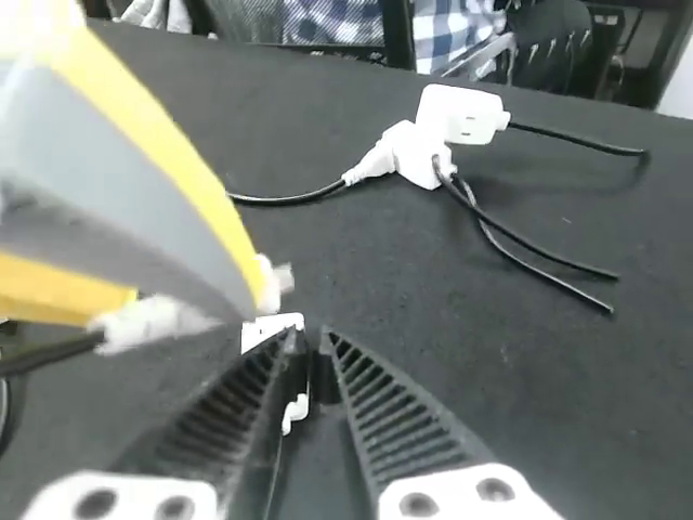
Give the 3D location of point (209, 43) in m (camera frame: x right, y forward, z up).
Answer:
(-0.126, 0.477, 0.204)

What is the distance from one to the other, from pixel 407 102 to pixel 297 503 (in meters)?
0.294

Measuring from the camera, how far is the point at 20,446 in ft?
0.728

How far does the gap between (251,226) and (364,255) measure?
75mm

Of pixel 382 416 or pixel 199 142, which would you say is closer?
pixel 382 416

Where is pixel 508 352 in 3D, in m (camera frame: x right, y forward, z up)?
(0.080, 0.234, -0.046)

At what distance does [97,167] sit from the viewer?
61 mm

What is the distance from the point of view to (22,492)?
20.8cm

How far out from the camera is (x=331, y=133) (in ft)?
1.191

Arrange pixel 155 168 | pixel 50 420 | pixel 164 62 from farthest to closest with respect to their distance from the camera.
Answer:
pixel 164 62, pixel 50 420, pixel 155 168

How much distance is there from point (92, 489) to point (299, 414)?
0.151 m

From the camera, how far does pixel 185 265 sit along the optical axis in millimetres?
76

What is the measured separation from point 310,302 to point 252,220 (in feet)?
0.253

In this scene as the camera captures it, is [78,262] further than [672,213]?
No

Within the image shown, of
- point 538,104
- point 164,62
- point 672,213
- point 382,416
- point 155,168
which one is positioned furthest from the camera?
point 164,62

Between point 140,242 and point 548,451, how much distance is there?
19.4 centimetres

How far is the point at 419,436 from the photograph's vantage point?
91mm

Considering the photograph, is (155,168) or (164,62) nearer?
(155,168)

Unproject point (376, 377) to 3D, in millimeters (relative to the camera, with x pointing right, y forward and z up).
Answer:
(8, 111, -28)

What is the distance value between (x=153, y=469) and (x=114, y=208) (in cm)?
4.4

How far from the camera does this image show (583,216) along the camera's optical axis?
0.946 ft

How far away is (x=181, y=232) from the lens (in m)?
0.073

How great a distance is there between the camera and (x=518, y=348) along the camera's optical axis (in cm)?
23.5
